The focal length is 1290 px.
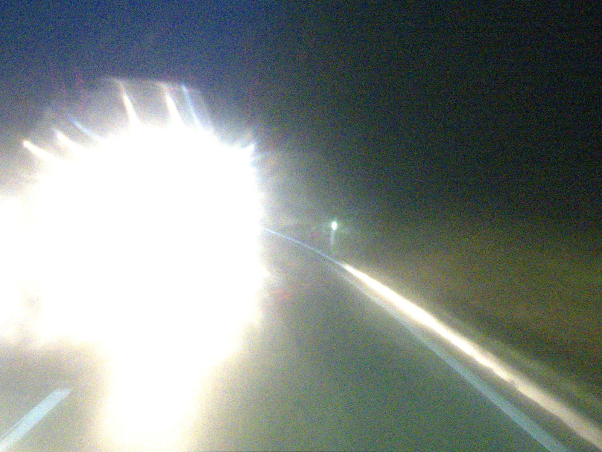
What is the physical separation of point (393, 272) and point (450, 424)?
1783 centimetres

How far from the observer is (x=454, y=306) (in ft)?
61.7

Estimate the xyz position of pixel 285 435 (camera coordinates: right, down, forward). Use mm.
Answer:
(-101, 1378, 8543)

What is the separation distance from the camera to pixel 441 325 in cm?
1641

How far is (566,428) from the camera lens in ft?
29.1

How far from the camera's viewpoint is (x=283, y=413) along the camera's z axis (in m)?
9.34

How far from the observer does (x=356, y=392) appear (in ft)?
34.9

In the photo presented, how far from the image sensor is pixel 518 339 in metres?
14.8

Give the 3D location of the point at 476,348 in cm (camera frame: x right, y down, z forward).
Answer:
(186, 129, 1369)

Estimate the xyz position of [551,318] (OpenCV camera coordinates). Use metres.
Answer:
(3.32, 1.21, 17.10)

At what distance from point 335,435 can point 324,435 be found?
0.25 feet

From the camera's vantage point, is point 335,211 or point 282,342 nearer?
point 282,342

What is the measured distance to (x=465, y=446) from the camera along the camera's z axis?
831cm

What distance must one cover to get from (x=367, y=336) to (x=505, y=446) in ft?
22.3

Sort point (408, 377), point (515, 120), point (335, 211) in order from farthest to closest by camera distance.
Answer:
point (335, 211), point (515, 120), point (408, 377)

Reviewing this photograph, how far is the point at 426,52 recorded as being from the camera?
45.8m

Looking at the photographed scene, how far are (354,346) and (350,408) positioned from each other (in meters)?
4.59

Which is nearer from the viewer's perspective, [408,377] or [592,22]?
[408,377]

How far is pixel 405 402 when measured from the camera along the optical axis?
33.3ft

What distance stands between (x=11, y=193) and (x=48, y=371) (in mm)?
1670

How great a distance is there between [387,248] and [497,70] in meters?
6.06

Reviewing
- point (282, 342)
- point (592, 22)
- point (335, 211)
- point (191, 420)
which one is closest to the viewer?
point (191, 420)

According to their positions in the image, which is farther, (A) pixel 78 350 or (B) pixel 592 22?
(B) pixel 592 22
